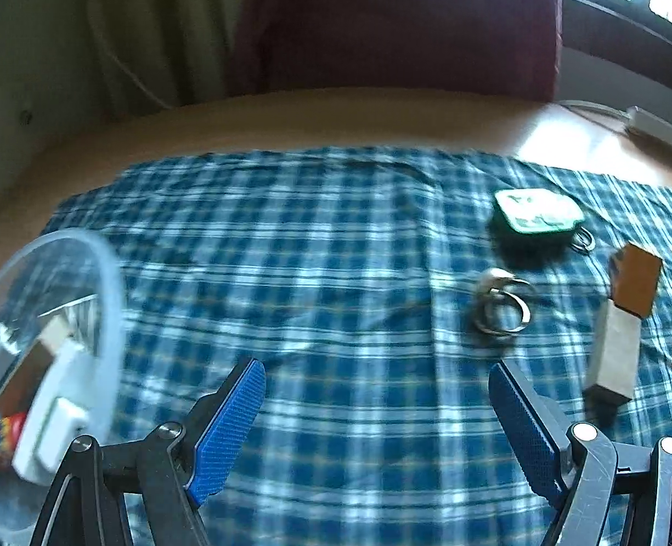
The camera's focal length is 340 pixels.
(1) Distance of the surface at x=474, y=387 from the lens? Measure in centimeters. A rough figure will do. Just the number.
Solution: 14
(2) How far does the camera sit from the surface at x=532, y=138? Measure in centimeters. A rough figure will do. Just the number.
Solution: 28
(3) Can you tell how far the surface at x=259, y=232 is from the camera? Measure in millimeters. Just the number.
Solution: 216
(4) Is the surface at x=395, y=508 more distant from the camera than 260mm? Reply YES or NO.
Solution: NO
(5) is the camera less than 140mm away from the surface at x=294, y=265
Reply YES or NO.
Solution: NO
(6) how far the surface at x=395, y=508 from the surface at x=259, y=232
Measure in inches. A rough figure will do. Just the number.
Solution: 7
